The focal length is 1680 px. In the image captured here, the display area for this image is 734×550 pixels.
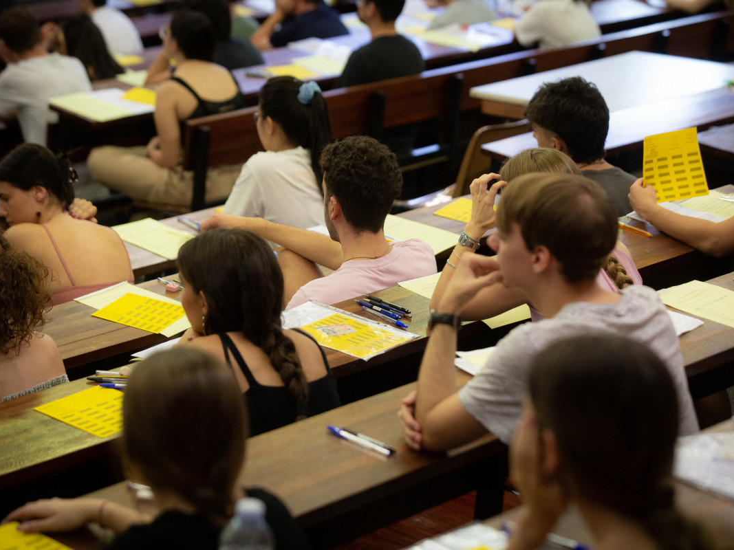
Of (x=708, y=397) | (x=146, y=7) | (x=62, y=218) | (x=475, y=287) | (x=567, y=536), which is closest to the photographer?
(x=567, y=536)

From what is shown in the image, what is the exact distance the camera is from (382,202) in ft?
15.9

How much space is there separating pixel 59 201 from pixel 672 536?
4.05 m

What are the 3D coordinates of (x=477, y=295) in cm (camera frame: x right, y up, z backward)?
(28, -5, -423)

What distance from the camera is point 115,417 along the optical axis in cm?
363

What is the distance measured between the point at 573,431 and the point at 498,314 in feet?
7.36

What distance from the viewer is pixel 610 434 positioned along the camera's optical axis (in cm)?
209

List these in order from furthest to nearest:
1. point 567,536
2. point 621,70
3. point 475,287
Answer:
1. point 621,70
2. point 475,287
3. point 567,536

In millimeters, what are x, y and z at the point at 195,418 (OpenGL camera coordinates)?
(-244, -203, -2382)

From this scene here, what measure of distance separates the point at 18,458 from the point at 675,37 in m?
8.81

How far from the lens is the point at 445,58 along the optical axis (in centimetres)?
1157

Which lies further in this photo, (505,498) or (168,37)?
(168,37)

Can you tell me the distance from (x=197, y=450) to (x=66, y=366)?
7.03 ft

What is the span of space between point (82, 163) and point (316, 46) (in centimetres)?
206

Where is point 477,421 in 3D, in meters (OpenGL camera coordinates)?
(0.20, -0.26, -3.02)

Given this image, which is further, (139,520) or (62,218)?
(62,218)

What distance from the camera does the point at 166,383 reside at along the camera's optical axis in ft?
7.91

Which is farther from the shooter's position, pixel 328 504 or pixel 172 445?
pixel 328 504

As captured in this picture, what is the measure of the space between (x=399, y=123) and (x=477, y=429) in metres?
6.43

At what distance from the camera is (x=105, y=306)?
502 cm

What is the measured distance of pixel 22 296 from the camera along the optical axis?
4044 mm

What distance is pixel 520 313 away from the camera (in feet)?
15.7

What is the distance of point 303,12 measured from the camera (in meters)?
13.0
